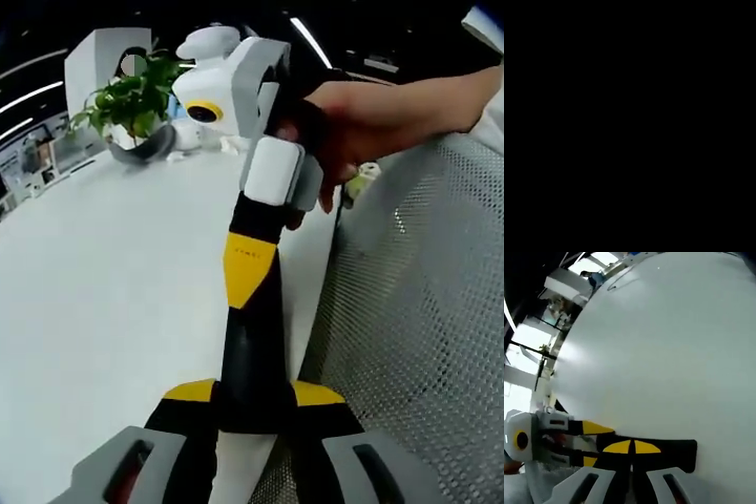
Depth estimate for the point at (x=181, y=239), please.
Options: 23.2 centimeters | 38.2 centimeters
23.2 centimeters
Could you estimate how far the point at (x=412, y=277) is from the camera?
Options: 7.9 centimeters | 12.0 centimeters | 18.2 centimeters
12.0 centimeters
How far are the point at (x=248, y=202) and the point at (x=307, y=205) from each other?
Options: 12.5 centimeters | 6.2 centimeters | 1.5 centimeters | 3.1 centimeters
3.1 centimeters
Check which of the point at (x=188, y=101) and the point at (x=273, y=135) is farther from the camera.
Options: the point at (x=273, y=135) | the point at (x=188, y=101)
the point at (x=188, y=101)
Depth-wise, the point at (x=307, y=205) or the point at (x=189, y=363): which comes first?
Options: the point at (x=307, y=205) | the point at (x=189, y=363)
the point at (x=307, y=205)
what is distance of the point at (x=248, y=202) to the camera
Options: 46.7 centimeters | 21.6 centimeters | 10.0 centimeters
10.0 centimeters
